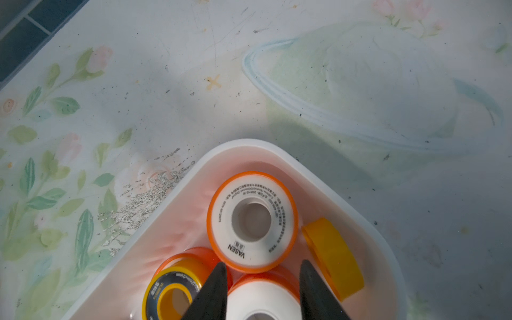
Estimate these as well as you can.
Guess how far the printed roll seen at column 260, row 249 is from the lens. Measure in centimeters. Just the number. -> 13.3
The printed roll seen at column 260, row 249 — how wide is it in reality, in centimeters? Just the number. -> 7.0
